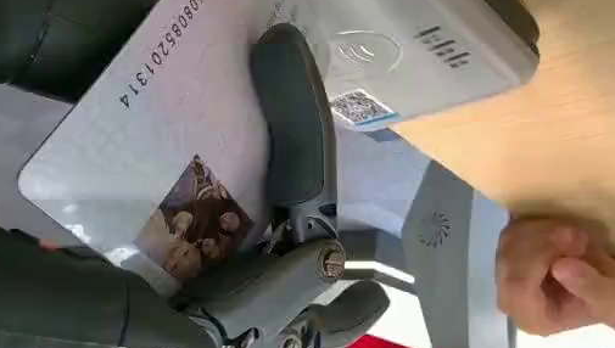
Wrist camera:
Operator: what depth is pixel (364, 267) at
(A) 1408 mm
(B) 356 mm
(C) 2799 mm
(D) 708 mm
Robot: (C)
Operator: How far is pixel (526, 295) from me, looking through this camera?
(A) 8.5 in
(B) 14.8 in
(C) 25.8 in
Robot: (B)
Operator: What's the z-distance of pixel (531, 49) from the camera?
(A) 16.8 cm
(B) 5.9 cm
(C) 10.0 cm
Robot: (A)
